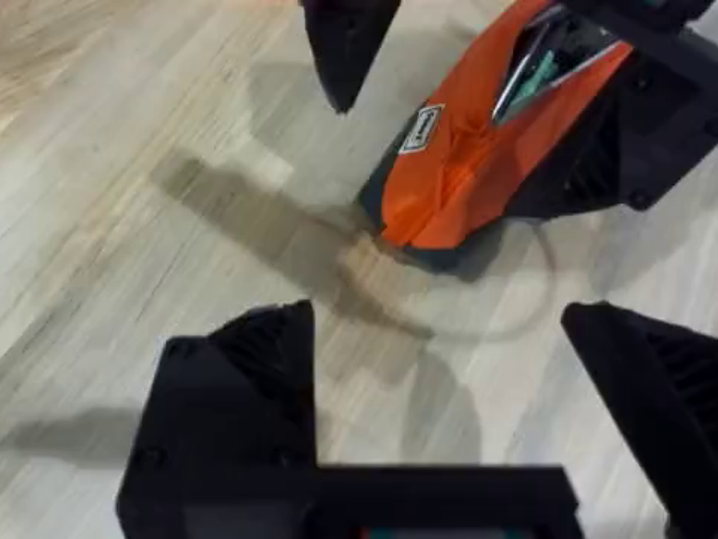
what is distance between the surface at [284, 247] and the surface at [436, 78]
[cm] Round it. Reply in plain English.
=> The direct distance between the surface at [284, 247] and the surface at [436, 78] works out to 18 cm.
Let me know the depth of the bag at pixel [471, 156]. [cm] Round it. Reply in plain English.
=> Along the camera's viewing axis, the bag at pixel [471, 156] is 28 cm out.
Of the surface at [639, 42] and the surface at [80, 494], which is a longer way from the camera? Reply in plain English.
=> Given the surface at [639, 42] and the surface at [80, 494], the farther one from the lens is the surface at [80, 494].
